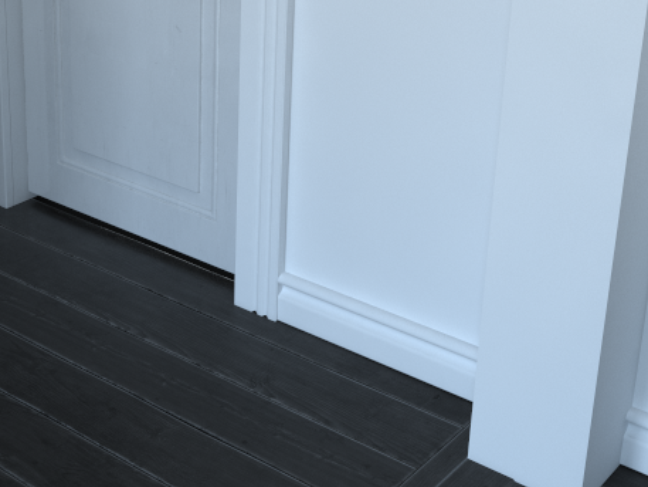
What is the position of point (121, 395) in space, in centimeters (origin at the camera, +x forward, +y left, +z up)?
(259, 42, -31)

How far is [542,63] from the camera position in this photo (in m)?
2.09

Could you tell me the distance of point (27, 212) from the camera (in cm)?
334

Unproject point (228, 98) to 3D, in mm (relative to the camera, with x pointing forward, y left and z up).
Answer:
(2856, 218, 332)

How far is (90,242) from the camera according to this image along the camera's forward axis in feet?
10.5

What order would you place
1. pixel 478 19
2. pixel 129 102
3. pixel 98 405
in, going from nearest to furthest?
pixel 478 19 → pixel 98 405 → pixel 129 102

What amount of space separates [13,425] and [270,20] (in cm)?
97

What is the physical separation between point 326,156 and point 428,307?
0.38m

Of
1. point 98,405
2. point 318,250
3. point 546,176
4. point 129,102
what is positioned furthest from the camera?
point 129,102

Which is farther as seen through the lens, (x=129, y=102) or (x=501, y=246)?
(x=129, y=102)

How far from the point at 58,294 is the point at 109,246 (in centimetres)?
28

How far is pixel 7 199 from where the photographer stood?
3.34 meters

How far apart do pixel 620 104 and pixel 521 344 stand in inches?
19.6

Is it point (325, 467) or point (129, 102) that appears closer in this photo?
point (325, 467)

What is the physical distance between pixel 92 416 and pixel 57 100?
103cm

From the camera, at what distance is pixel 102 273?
306 centimetres

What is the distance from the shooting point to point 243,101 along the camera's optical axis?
8.94ft

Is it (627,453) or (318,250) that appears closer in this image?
(627,453)

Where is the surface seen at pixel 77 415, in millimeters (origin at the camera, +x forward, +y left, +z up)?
(2517, 494, -342)

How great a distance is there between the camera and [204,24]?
2.83m

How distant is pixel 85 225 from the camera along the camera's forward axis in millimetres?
3292

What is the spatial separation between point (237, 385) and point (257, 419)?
0.42 feet

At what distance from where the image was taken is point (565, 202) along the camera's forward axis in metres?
2.16
